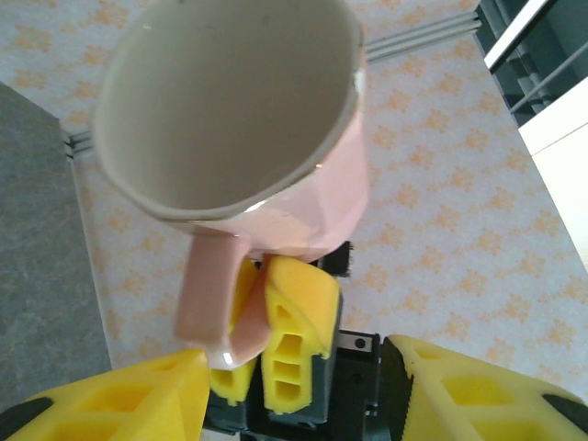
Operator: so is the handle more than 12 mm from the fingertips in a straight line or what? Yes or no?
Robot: yes
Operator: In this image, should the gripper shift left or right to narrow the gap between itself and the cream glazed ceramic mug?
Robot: left
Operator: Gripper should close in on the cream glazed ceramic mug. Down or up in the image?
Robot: up
